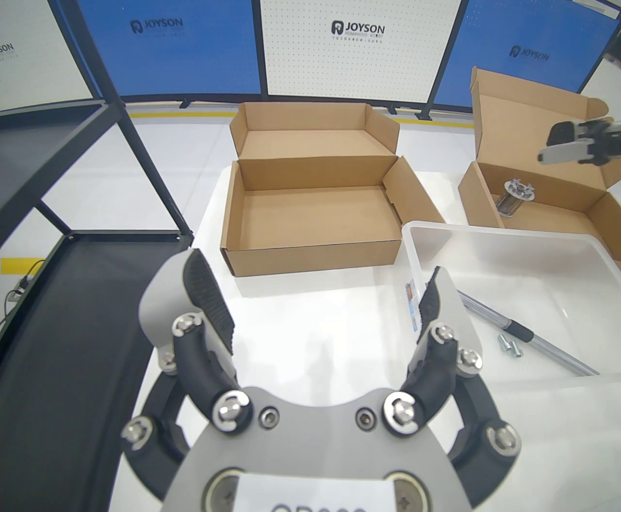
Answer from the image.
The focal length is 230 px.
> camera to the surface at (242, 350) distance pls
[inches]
about 11 inches
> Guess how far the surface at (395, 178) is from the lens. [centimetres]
about 45 centimetres
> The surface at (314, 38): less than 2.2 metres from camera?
yep
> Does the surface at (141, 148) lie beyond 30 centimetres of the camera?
yep
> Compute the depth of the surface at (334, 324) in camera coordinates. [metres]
about 0.31 metres
